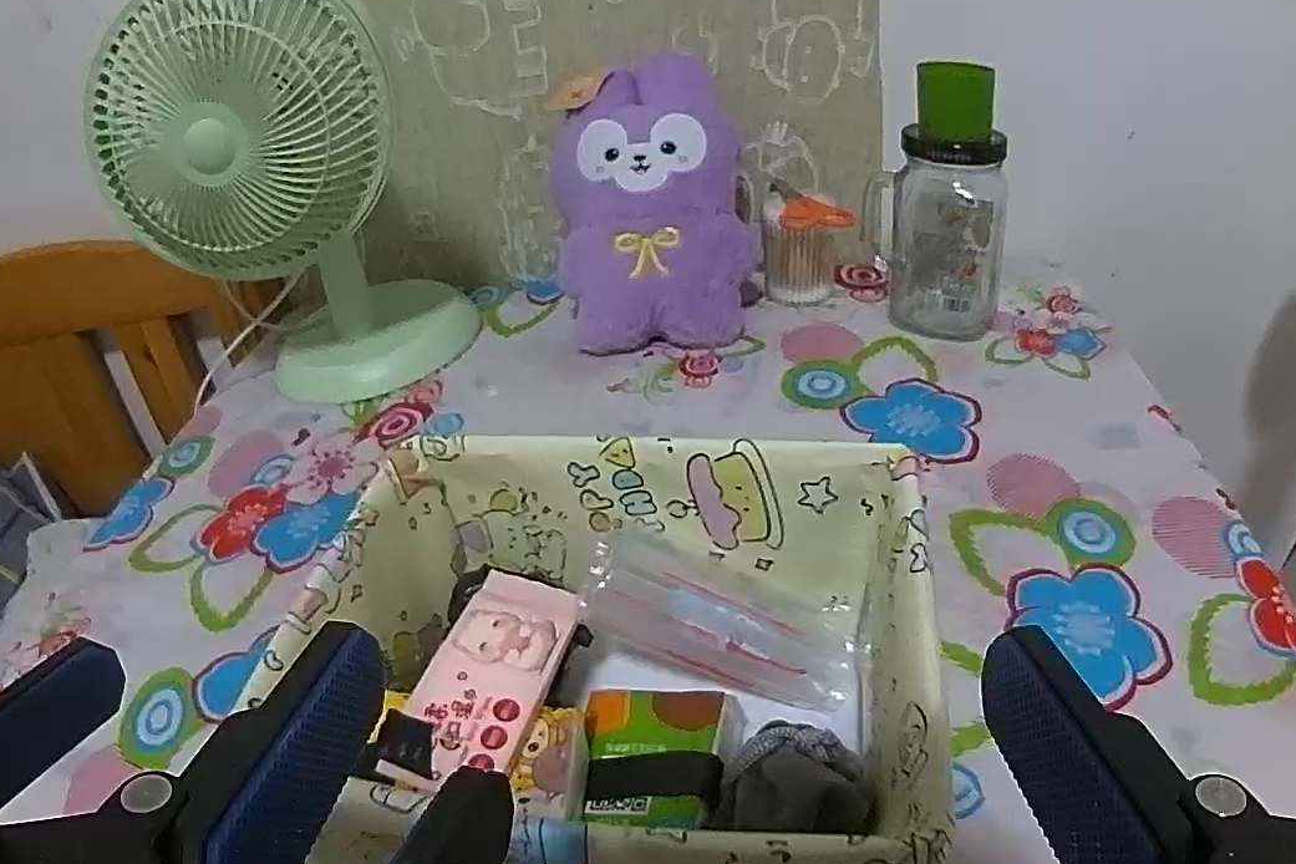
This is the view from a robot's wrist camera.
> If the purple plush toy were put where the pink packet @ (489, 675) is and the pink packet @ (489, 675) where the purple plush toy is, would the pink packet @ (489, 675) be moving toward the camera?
no
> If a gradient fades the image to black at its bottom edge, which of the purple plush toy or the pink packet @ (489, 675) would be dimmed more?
the pink packet
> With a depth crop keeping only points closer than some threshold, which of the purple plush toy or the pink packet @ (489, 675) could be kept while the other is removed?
the pink packet
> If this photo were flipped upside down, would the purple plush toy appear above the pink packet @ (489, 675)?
no
